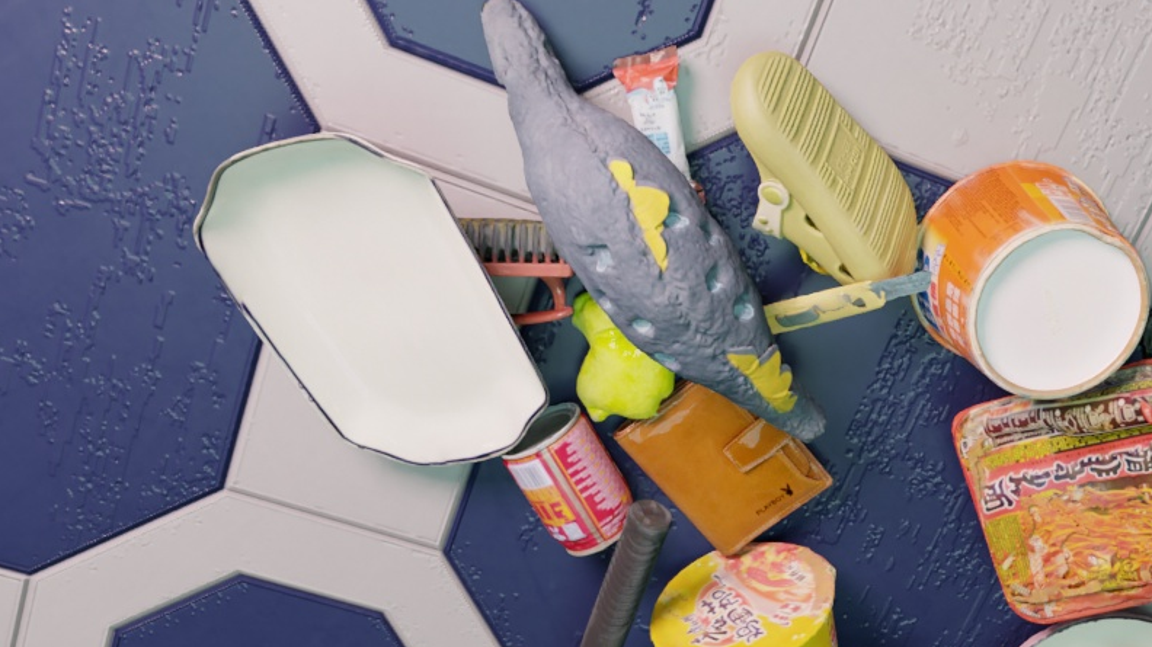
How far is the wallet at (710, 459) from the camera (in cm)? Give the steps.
Endpoints: (668, 398), (781, 521)
Actual size ≈ 12.2 cm
Size in the image = √((781 - 668)² + (521 - 398)²) = 167 px
Focal length ≈ 1330 px
Depth = focal length · actual size / size in the image = 1330 · 12.2 / 167 = 97.2 cm
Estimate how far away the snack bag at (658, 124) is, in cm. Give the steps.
Endpoints: (672, 46), (698, 196)
Actual size ≈ 10.0 cm
Size in the image = √((698 - 672)² + (196 - 46)²) = 152 px
Depth = focal length · actual size / size in the image = 1330 · 10.0 / 152 = 87.5 cm
